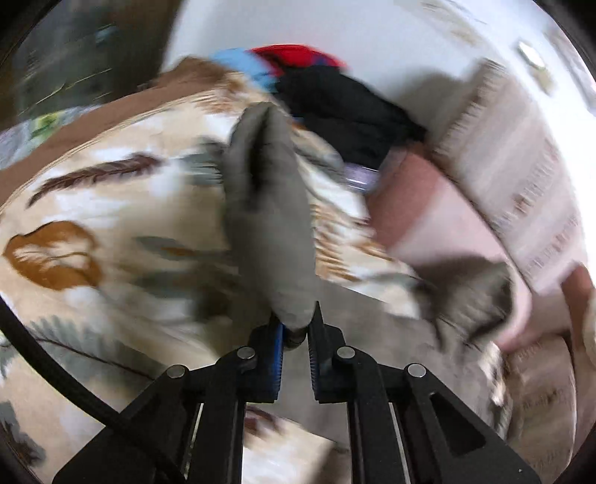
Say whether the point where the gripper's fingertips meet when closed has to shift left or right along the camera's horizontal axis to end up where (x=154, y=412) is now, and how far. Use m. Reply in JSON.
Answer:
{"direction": "left", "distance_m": 0.044}

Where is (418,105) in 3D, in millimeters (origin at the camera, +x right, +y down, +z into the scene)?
(337, -398, 476)

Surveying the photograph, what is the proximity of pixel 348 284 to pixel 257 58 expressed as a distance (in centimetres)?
58.9

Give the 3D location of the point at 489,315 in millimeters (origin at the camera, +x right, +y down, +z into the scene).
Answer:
(393, 135, 330)

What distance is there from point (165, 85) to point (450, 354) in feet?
2.60

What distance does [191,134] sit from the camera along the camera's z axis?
0.31 meters

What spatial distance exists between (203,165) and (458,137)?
46.7 centimetres

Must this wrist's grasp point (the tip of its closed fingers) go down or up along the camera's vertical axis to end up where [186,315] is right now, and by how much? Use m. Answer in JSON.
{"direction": "down", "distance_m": 0.032}

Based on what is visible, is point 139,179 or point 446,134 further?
point 446,134

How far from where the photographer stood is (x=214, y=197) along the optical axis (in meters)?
0.29

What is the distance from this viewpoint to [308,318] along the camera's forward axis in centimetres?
9.5

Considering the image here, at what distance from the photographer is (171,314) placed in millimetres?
197

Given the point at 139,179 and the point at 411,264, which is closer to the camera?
the point at 139,179

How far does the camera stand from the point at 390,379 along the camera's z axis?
6.5 cm

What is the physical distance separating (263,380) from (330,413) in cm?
17.1

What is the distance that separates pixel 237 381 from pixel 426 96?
2.320 ft

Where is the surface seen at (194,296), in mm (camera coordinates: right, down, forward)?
(-109, 50, 225)

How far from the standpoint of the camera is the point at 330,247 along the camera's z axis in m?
0.36

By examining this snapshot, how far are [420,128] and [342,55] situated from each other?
0.30 metres

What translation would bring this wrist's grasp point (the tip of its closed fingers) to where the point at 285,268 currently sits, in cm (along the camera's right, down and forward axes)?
(-0.4, -2.7, -4.3)

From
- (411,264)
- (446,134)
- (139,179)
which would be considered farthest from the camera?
(411,264)

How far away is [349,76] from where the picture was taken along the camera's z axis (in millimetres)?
449

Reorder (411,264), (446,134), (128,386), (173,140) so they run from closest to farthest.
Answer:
(128,386)
(173,140)
(446,134)
(411,264)

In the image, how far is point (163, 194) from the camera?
0.857 feet

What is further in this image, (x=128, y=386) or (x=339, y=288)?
(x=339, y=288)

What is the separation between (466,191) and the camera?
0.39m

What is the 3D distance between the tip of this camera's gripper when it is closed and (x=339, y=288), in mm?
153
